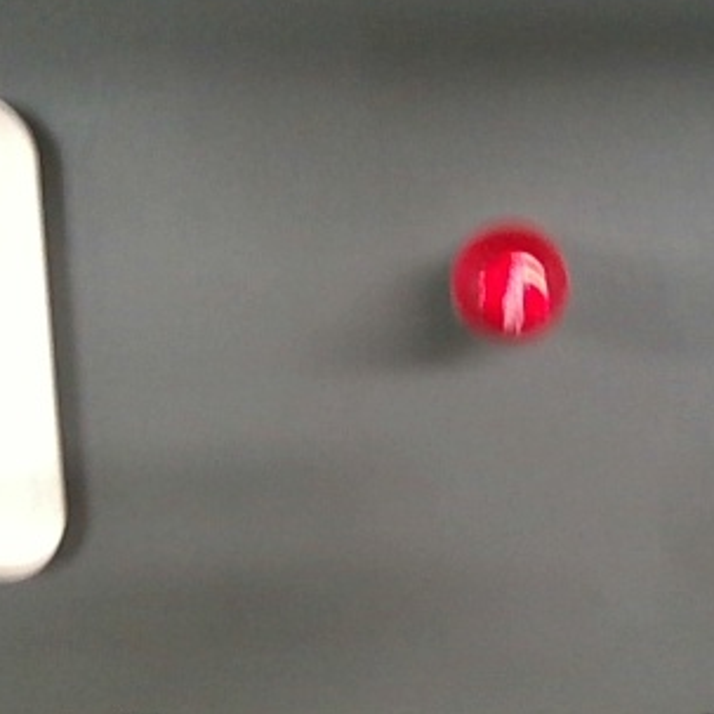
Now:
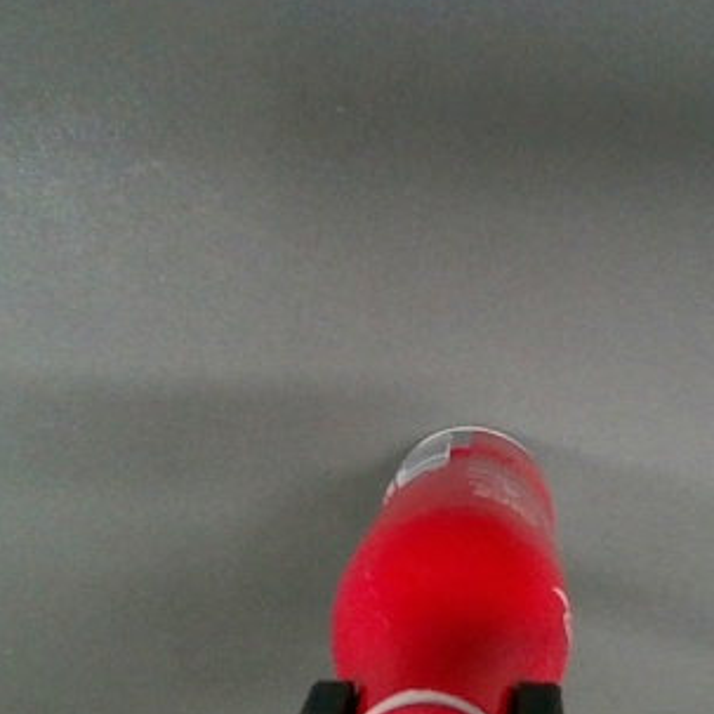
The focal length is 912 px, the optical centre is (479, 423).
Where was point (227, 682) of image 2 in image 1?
[350, 395]
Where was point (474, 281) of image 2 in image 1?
[485, 139]
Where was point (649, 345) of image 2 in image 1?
[590, 171]
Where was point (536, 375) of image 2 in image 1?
[525, 193]
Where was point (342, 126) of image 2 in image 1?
[402, 50]
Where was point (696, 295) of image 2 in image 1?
[616, 139]
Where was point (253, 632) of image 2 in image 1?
[364, 363]
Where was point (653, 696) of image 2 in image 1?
[607, 387]
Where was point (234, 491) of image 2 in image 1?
[349, 275]
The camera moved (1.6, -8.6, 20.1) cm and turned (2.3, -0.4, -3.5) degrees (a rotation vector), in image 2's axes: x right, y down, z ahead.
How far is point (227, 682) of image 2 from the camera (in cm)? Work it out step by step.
Match in image 1: (350, 395)
Lens distortion: small
Corrected for the turn = (350, 395) rotated by (-2.3, 0.4, 3.5) degrees = (357, 424)
Parallax in y = 424 - 682 = -258 px
Pixels from centre = 424 - 423 = 1 px
Depth = (focal length * move down - pixels from centre * move ahead) / parallax = (912 * (-8.6) - 1 * 20.1) / (-258) = (-7843.2 - 20.1) / (-258) = -7863.3 / (-258) = 30.5 cm
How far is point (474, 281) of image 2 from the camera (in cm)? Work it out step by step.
Match in image 1: (485, 139)
Lens distortion: small
Corrected for the turn = (485, 139) rotated by (-2.3, 0.4, 3.5) degrees = (507, 180)
Parallax in y = 180 - 281 = -101 px
Pixels from centre = 180 - 423 = -243 px
Depth = (focal length * move down - pixels from centre * move ahead) / parallax = (912 * (-8.6) - (-243) * 20.1) / (-101) = (-7843.2 - (-4884.3)) / (-101) = -2958.9 / (-101) = 29.3 cm
